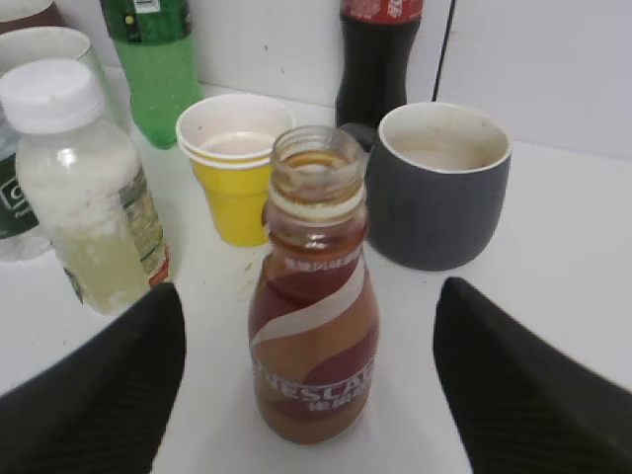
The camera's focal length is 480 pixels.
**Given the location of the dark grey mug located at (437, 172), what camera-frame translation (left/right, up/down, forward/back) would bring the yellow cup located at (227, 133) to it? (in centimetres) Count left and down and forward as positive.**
(-12.3, 3.2, -6.5)

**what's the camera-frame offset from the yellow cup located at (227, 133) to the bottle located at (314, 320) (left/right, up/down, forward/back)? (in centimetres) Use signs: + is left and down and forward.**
(-5.9, 9.2, -15.1)

